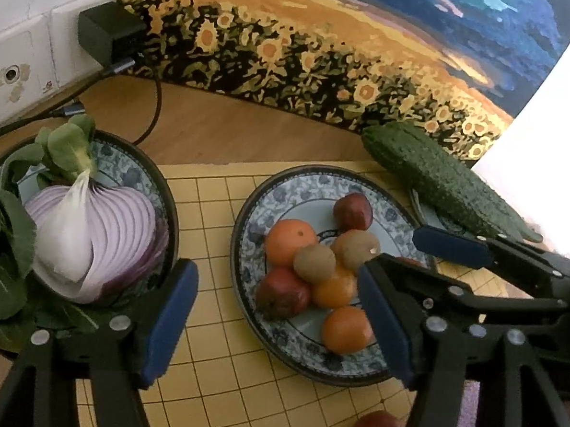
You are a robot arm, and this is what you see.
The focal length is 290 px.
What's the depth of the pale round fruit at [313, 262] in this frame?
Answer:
157 mm
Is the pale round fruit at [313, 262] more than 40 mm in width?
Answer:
no
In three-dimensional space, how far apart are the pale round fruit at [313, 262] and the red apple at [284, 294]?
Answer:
24 mm
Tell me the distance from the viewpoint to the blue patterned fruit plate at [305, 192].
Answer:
237 mm
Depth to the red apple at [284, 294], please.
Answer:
155 mm
